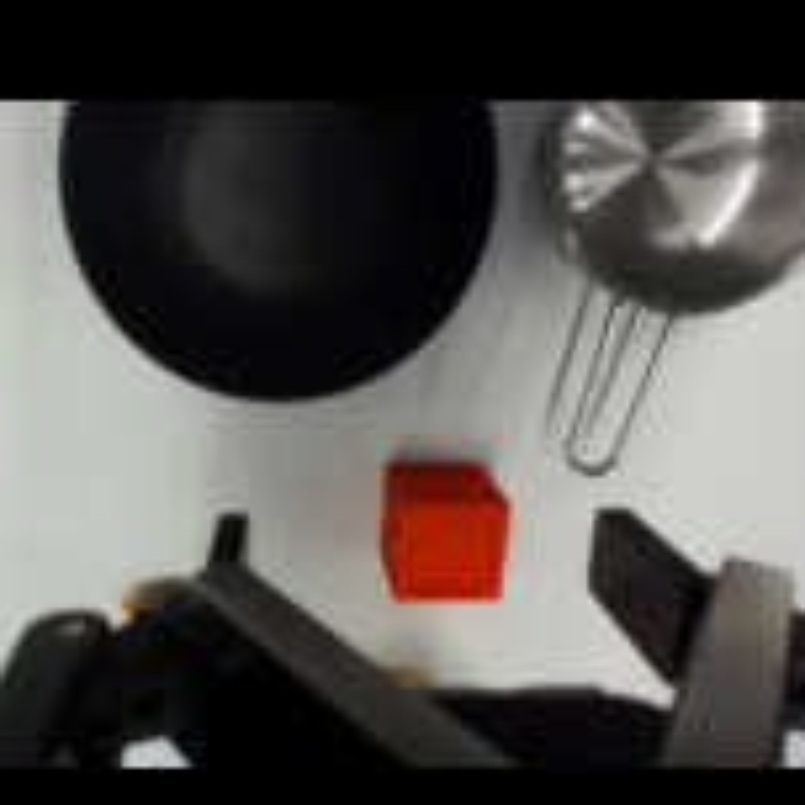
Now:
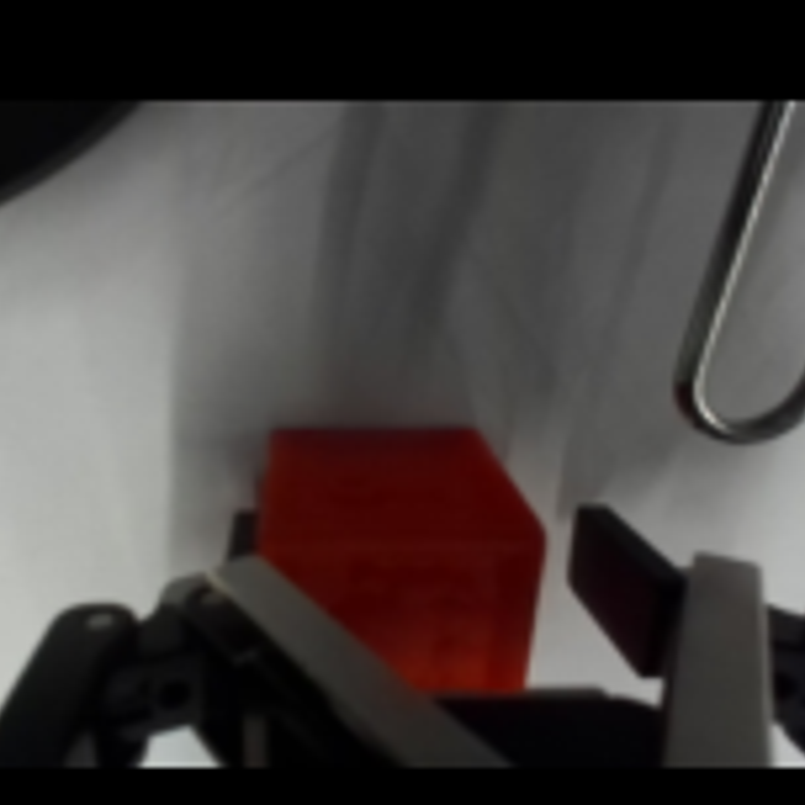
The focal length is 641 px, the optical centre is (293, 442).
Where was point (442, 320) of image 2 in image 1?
[470, 417]
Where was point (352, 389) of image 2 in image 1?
[428, 445]
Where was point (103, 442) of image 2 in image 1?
[311, 465]
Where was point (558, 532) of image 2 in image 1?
[518, 514]
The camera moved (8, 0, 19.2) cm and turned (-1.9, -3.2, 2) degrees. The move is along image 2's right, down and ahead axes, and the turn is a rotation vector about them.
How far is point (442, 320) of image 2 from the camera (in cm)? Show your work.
Match in image 1: (470, 417)
Lens distortion: small
Without the rotation = (470, 417) rotated by (1.9, 3.2, -2) degrees = (508, 388)
Disparity in y = 388 - 320 = 68 px
Pixels from centre = 388 - 442 = -54 px
Depth = (focal length · move down - pixels from centre · move ahead) / disparity = (641 · 0 - (-54) · 19.2) / 68 = (0 - (-1036.8)) / 68 = 1036.8 / 68 = 15.2 cm
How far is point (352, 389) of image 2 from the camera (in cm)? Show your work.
Match in image 1: (428, 445)
Lens distortion: small
Without the rotation = (428, 445) rotated by (1.9, 3.2, -2) degrees = (466, 418)
Disparity in x = 466 - 352 = 114 px
Pixels from centre = 466 - 293 = 173 px
Depth = (focal length · move right - pixels from centre · move ahead) / disparity = (641 · 8 - 173 · 19.2) / 114 = (5128 - 3321.6) / 114 = 1806.4 / 114 = 15.8 cm
